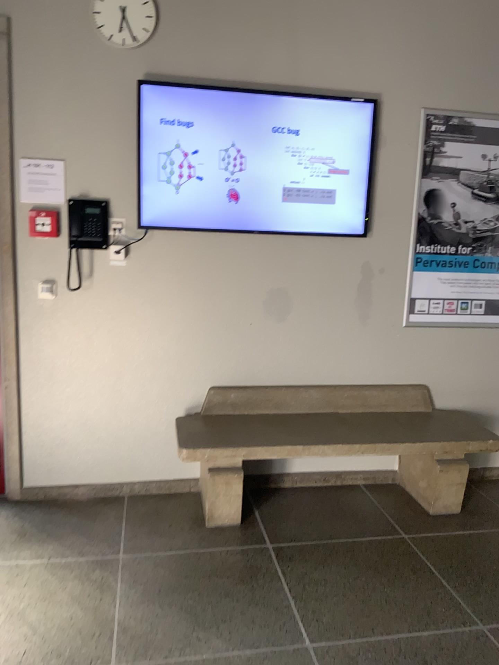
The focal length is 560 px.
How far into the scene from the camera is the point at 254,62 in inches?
115

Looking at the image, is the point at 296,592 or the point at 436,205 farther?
the point at 436,205

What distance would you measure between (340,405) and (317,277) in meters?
0.74

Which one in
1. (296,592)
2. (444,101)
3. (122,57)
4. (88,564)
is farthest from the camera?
(444,101)

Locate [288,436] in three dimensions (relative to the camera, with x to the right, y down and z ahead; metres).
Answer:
(0.19, 0.54, 2.85)

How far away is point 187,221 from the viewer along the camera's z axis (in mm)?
2926

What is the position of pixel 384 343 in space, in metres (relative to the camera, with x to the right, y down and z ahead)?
(0.79, 0.07, 3.31)

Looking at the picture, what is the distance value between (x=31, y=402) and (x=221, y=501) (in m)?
1.15

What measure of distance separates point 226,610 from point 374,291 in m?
1.88

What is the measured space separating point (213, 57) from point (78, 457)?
7.40ft

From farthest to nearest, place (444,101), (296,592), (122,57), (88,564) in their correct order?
1. (444,101)
2. (122,57)
3. (88,564)
4. (296,592)

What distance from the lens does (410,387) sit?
10.9 feet

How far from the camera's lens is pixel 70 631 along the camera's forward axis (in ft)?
6.74

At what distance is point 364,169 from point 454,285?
892 millimetres

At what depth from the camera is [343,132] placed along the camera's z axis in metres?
3.02

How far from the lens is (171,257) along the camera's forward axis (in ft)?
9.90

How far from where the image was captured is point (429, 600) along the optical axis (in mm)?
2291

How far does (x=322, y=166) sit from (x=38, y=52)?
5.00ft

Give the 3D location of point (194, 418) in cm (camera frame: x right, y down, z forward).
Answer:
(-30, 47, 298)

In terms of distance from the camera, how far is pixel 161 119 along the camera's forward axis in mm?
2828

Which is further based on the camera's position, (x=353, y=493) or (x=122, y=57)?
(x=353, y=493)

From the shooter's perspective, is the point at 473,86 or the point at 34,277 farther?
the point at 473,86

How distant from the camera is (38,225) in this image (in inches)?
112
